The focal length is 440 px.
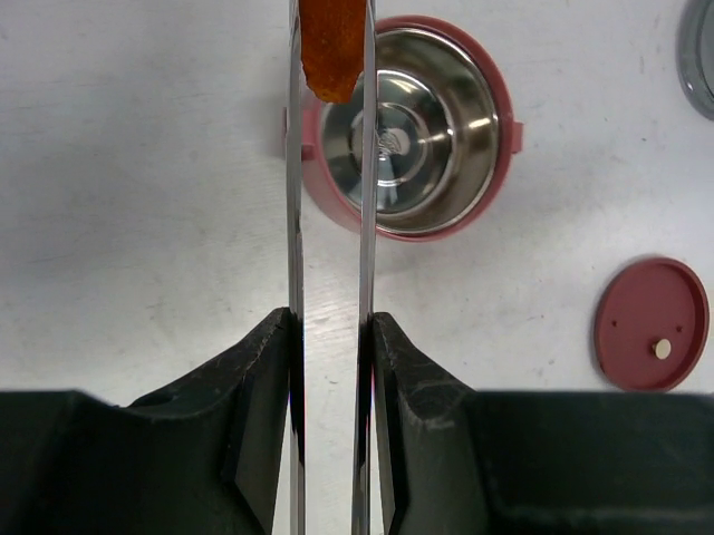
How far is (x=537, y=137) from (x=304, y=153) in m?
0.23

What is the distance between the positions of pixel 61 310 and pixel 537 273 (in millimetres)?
388

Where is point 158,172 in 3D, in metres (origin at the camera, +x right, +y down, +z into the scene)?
(-0.131, -0.069, 0.302)

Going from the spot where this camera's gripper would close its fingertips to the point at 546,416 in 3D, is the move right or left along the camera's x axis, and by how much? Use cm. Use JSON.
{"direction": "right", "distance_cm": 2.0}

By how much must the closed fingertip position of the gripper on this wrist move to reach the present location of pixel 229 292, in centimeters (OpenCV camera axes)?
(-8.4, -0.1, 17.7)

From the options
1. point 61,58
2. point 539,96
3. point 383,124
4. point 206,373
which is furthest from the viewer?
point 539,96

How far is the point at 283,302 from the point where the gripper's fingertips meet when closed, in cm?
19.7

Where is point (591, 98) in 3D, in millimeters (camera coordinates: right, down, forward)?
(225, -160, 400)

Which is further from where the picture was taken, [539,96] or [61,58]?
[539,96]

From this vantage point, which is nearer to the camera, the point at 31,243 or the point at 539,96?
the point at 31,243

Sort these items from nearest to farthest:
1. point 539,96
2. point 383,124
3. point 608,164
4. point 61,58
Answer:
point 61,58 → point 383,124 → point 539,96 → point 608,164

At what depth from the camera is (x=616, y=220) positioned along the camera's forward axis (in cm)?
42.7

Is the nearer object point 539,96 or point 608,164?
point 539,96

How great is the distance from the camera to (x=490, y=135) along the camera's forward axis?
12.56 inches

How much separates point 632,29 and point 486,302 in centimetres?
28.9

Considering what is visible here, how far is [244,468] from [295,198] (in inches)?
10.90

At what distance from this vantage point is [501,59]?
36.8cm

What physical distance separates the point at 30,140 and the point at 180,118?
0.305 ft

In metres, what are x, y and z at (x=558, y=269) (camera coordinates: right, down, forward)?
(0.199, -0.003, 0.414)

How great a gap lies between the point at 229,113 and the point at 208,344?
0.17 metres

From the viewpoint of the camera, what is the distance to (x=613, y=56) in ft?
1.31

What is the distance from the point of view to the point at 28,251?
285 millimetres

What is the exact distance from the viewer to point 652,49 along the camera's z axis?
1.355 ft

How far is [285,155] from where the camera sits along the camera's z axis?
32.4 centimetres

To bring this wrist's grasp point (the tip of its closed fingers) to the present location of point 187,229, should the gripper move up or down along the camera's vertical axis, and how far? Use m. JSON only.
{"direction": "up", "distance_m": 0.047}

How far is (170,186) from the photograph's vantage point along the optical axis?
305mm

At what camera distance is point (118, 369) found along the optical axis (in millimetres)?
311
